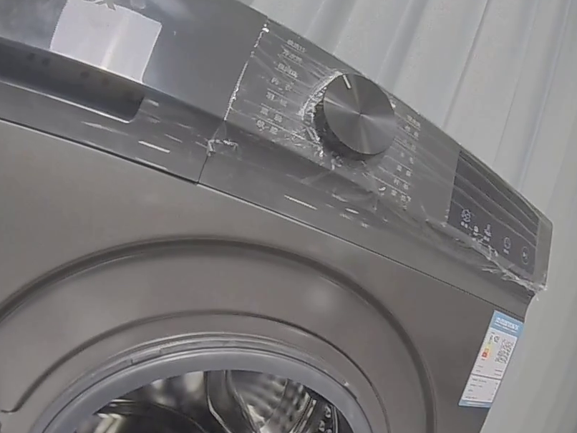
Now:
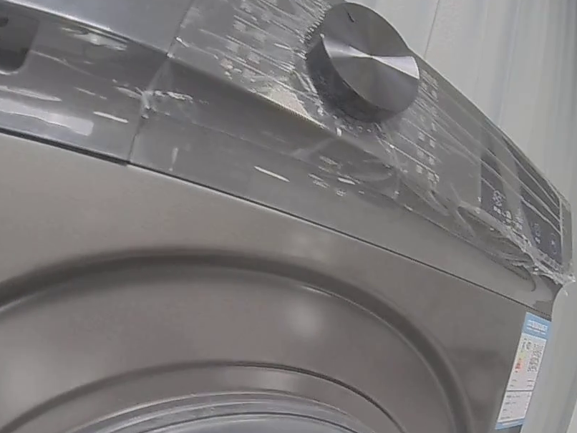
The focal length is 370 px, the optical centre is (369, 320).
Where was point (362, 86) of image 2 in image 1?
[348, 137]
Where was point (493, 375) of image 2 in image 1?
[459, 358]
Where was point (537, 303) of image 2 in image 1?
[508, 304]
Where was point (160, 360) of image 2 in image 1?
[204, 306]
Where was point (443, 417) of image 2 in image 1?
[410, 384]
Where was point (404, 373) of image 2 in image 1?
[377, 342]
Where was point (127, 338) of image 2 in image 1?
[186, 289]
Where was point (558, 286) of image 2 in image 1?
[530, 292]
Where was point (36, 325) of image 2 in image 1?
[130, 275]
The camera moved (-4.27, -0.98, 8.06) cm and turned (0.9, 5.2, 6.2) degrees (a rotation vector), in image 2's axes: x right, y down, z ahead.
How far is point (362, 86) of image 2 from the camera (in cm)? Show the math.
Same point in image 1: (348, 137)
Lens distortion: too large to triangulate
Depth by eye ≈ 14.7 cm
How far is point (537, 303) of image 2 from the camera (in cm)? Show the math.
Same point in image 1: (508, 304)
Lens distortion: too large to triangulate
Depth by eye ≈ 33.0 cm
